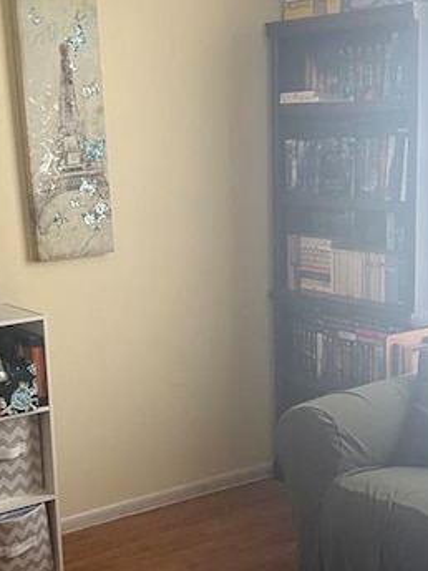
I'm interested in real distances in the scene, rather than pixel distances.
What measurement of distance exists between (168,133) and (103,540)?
151 centimetres

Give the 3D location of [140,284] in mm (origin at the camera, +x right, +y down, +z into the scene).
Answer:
(-277, -2, 3871)

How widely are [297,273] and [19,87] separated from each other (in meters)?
1.33

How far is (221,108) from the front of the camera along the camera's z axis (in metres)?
4.00

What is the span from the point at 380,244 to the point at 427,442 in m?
0.92

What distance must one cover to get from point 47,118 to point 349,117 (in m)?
1.09

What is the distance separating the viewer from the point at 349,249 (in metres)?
3.86

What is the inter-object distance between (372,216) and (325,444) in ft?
3.55

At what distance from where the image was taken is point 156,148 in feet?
12.6

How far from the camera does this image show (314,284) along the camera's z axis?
13.3ft

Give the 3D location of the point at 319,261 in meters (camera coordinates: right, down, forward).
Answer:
(0.40, -0.09, 4.00)

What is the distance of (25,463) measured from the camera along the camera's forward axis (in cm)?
329

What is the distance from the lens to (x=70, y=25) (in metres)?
3.53

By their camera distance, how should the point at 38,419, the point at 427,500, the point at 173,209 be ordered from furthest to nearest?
the point at 173,209 > the point at 38,419 > the point at 427,500

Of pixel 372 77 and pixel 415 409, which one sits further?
pixel 372 77

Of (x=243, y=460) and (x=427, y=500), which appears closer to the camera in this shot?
(x=427, y=500)

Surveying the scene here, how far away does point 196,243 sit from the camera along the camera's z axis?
4.01m

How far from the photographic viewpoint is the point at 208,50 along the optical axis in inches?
155

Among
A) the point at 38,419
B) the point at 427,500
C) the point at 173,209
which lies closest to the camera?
the point at 427,500

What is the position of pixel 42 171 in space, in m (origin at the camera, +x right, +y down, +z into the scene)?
(-0.59, -0.39, 3.53)

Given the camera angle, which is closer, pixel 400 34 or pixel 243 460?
pixel 400 34

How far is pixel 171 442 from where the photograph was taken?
4042mm

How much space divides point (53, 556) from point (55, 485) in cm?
25
